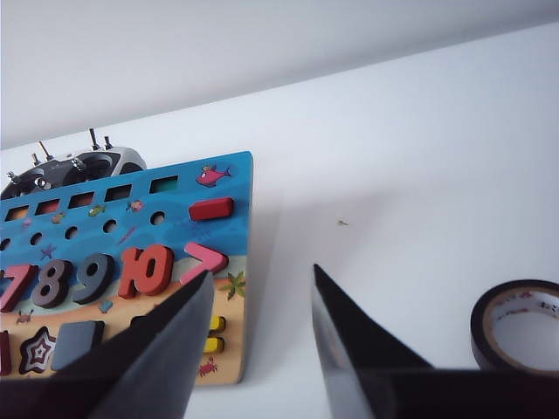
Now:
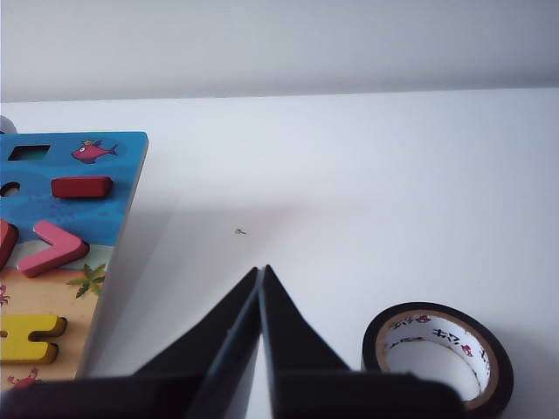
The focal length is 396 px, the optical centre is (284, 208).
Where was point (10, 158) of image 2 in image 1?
[150, 191]
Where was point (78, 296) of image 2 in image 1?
[228, 299]
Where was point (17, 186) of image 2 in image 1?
[162, 214]
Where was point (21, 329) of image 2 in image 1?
hidden
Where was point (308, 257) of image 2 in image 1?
[408, 240]
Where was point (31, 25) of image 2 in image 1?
[124, 53]
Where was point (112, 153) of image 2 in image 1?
[227, 175]
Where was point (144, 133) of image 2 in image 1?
[249, 153]
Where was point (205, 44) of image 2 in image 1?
[276, 35]
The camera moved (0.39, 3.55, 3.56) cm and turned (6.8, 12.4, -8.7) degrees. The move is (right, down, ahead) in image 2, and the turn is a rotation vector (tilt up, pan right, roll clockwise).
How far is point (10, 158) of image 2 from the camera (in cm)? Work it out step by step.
Match in image 1: (150, 191)
Lens distortion: small
With the camera's turn undone = (150, 191) rotated by (-6.8, -12.4, 8.7) degrees = (47, 210)
Disparity in y = 210 - 158 = 52 px
Pixels from centre = 210 - 208 = 2 px
Depth = (focal length * move down - pixels from centre * move ahead) / disparity = (396 * 3.55 - 2 * 3.56) / 52 = (1405.8 - 7.12) / 52 = 1398.68 / 52 = 26.9 cm
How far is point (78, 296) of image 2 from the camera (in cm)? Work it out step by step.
Match in image 1: (228, 299)
Lens distortion: small
With the camera's turn undone = (228, 299) rotated by (-6.8, -12.4, 8.7) degrees = (114, 340)
Disparity in y = 340 - 296 = 44 px
Pixels from centre = 340 - 208 = 132 px
Depth = (focal length * move down - pixels from centre * move ahead) / disparity = (396 * 3.55 - 132 * 3.56) / 44 = (1405.8 - 469.92) / 44 = 935.88 / 44 = 21.3 cm
